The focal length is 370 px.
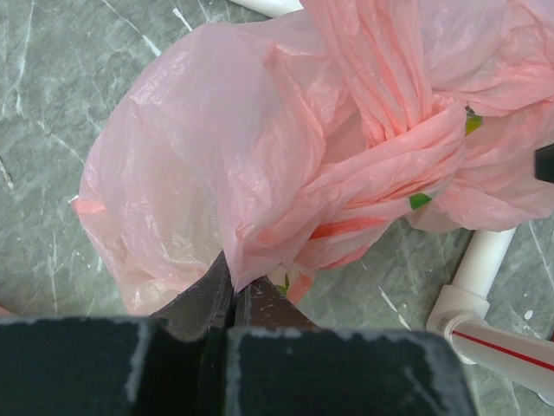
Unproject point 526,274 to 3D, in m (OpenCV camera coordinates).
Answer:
(0.203, 0.054, 0.312)

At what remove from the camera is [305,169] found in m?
0.121

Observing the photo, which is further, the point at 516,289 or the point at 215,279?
the point at 516,289

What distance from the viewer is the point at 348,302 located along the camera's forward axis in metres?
0.312

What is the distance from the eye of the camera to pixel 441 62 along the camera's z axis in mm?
148

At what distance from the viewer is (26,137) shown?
345mm

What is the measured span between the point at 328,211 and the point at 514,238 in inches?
10.29

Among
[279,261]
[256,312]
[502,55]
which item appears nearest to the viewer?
[256,312]

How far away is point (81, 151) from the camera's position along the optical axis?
340 mm

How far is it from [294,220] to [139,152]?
73mm

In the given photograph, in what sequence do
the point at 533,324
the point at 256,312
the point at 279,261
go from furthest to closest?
1. the point at 533,324
2. the point at 279,261
3. the point at 256,312

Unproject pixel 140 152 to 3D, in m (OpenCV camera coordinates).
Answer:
(-0.055, -0.023, 0.148)

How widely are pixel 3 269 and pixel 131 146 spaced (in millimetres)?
271

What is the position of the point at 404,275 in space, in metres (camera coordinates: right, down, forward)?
(0.105, 0.056, 0.315)

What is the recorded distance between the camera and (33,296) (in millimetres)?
321

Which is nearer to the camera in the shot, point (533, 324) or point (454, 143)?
point (454, 143)

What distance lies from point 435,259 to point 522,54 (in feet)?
0.626

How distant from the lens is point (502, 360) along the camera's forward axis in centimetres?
19.9

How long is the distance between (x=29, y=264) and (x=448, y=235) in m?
0.369

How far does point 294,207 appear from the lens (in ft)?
0.388

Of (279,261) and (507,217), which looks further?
(507,217)

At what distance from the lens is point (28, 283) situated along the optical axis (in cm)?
32.3

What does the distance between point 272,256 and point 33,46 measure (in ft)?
1.273
